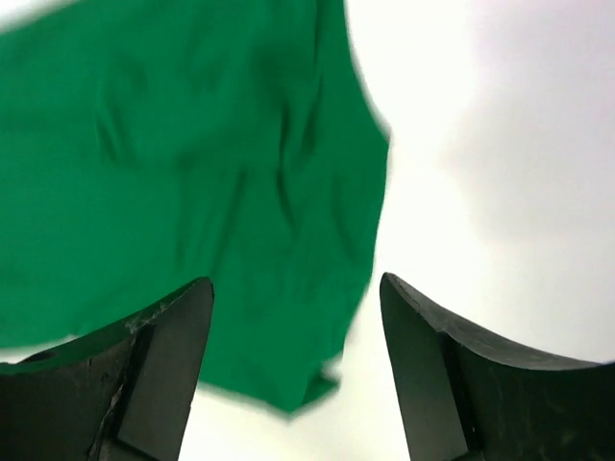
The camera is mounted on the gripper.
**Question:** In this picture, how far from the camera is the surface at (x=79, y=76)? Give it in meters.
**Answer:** roughly 0.265 meters

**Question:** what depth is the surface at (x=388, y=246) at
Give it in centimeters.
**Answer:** roughly 30.1 centimeters

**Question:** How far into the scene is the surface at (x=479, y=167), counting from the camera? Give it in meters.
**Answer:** roughly 0.270 meters

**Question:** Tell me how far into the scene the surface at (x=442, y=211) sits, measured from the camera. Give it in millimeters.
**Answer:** roughly 285 millimeters

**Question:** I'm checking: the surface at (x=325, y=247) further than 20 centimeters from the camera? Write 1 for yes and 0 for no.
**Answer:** 1

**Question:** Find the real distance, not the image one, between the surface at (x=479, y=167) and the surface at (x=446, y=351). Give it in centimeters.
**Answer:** roughly 22.2 centimeters

